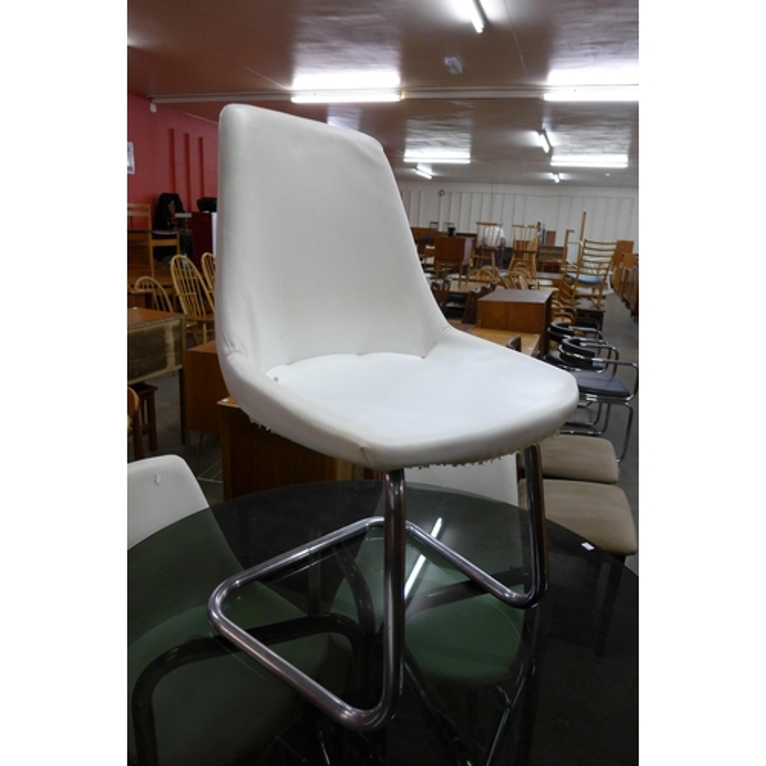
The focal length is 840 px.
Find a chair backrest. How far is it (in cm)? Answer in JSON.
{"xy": [320, 245], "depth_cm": 135.2}
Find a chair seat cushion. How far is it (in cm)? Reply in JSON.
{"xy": [409, 403], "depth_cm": 110.1}
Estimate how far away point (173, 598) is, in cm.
134.1
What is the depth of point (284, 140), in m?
1.307
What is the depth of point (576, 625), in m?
1.295
